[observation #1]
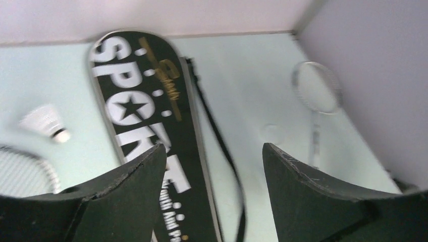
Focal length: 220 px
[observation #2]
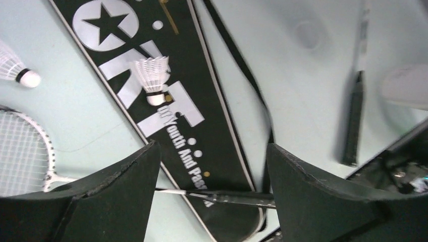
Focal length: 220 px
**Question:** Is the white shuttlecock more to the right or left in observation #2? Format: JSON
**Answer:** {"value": "left"}

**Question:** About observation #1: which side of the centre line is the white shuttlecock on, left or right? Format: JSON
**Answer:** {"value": "left"}

